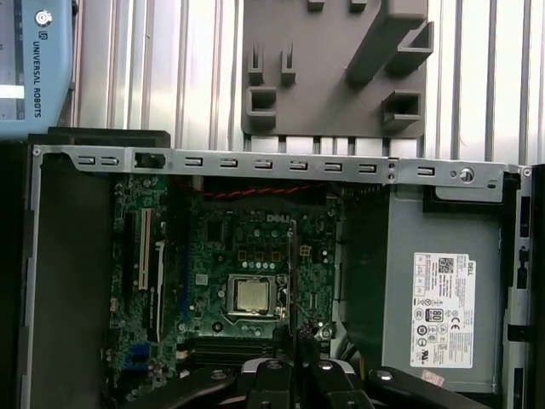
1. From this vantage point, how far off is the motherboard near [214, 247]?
36.8 cm
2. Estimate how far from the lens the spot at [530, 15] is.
38.5 cm
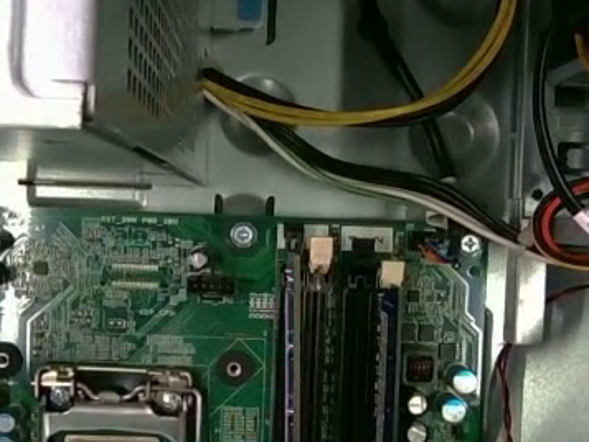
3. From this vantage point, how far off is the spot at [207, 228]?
20.9 cm
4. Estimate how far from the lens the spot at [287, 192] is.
21.8 cm
